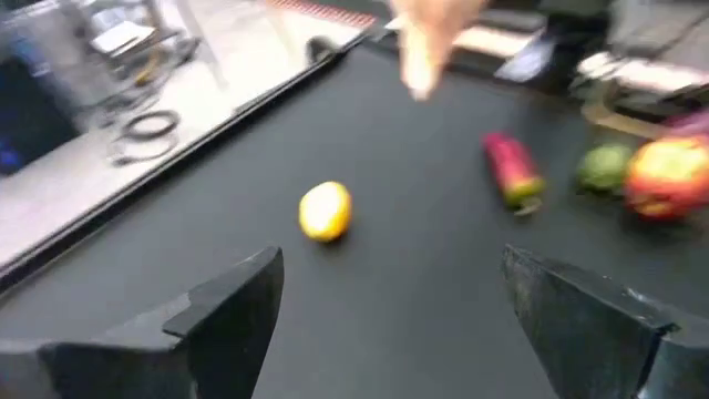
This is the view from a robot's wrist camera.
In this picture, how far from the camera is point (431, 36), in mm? Around 137 millimetres
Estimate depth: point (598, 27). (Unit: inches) Around 18.6 inches
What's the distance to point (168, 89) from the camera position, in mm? Around 2445 millimetres
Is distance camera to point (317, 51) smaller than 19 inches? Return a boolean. False
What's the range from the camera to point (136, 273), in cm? Around 40.1 centimetres
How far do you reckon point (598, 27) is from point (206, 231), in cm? Around 57.1 centimetres
